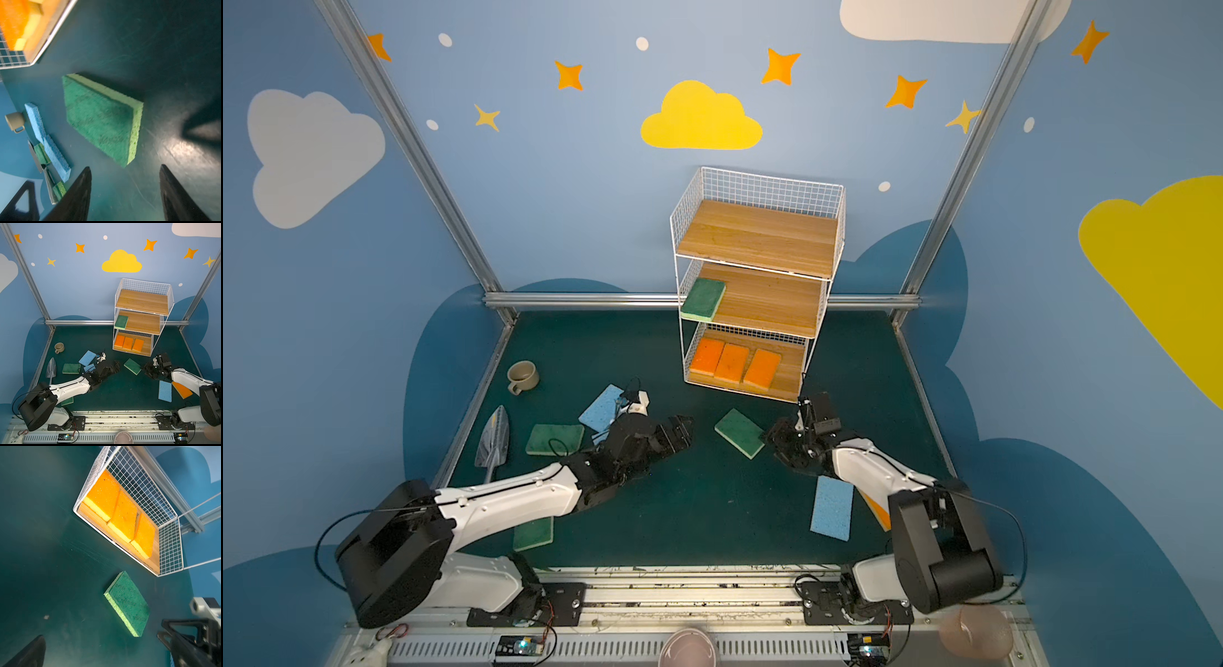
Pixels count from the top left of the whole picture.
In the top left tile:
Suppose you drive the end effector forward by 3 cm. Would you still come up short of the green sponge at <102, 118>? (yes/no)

Yes.

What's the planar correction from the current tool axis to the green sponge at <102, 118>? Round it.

Left 2 cm; up 2 cm.

